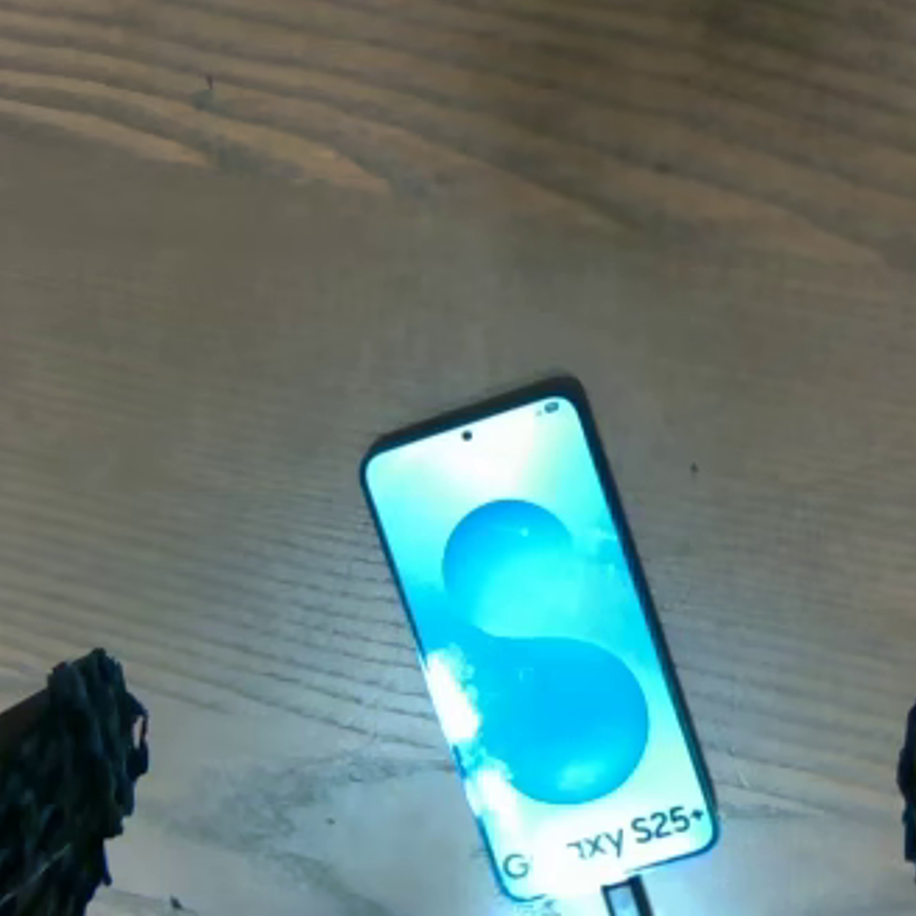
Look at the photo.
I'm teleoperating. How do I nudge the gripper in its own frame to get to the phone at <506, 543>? left 0.1 inches, down 3.6 inches, forward 6.8 inches
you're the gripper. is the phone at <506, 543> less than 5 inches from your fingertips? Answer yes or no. no
